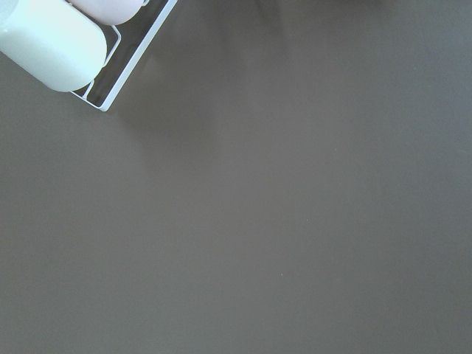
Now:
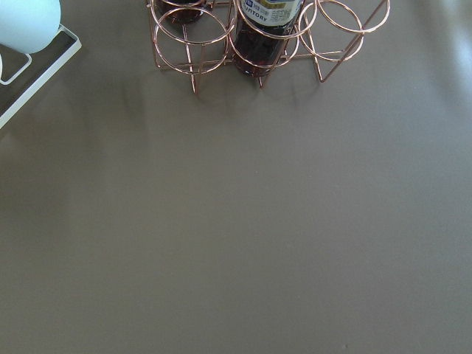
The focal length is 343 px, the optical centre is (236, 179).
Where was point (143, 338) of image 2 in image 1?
[302, 248]
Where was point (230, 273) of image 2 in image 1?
[390, 182]
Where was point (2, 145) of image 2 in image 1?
[148, 67]
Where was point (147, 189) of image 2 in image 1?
[291, 98]
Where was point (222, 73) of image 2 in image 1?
out of view
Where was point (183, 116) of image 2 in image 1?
[323, 13]
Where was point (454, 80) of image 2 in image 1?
out of view
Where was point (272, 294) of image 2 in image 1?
[442, 204]
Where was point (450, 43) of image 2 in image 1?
out of view
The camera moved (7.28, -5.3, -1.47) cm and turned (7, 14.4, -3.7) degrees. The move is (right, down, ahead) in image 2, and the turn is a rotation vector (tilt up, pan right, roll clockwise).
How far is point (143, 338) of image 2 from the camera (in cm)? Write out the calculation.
In image 1: (302, 248)
Lens distortion: small
With the camera's turn undone = (302, 248) rotated by (-7, -14.4, 3.7) degrees = (210, 293)
Shift in x = 210 - 143 = 67 px
Pixels from centre = 210 - 236 = -26 px
Depth = (focal length * move right - pixels from centre * move ahead) / shift = (343 * 7.28 - (-26) * (-1.47)) / 67 = (2497.04 - 38.22) / 67 = 2458.82 / 67 = 36.7 cm
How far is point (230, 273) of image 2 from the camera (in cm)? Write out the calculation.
In image 1: (390, 182)
Lens distortion: small
With the camera's turn undone = (390, 182) rotated by (-7, -14.4, 3.7) degrees = (294, 229)
Shift in x = 294 - 230 = 64 px
Pixels from centre = 294 - 236 = 58 px
Depth = (focal length * move right - pixels from centre * move ahead) / shift = (343 * 7.28 - 58 * (-1.47)) / 64 = (2497.04 - (-85.26)) / 64 = 2582.3 / 64 = 40.3 cm
